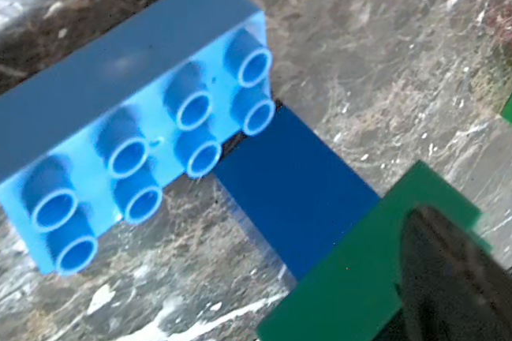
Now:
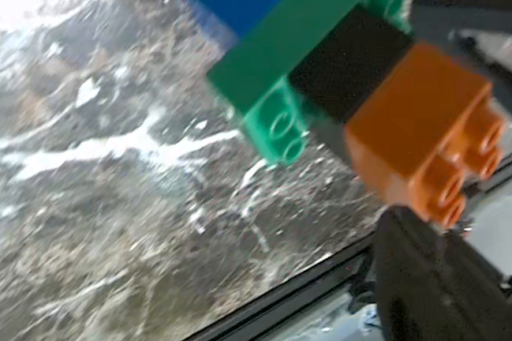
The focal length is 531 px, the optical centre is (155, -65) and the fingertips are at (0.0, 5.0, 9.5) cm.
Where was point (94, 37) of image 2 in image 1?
[117, 242]
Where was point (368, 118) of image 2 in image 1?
out of view
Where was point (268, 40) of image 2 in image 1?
[333, 288]
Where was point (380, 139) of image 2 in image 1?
out of view
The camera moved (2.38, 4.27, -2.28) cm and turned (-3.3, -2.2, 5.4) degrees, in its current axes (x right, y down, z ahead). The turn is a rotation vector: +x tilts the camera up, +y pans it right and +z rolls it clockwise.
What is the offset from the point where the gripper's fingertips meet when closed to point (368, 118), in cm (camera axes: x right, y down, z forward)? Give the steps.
Same point in image 1: out of view, so can't triangulate
Depth: about 13.4 cm
Right of the camera: about 5.4 cm
Down from the camera: about 4.3 cm
From the fingertips = (right, down, depth) - fingertips = (5.4, 4.3, 13.4) - (0.0, 5.0, 9.5) = (5.4, -0.7, 3.9) cm
Between the fingers? no
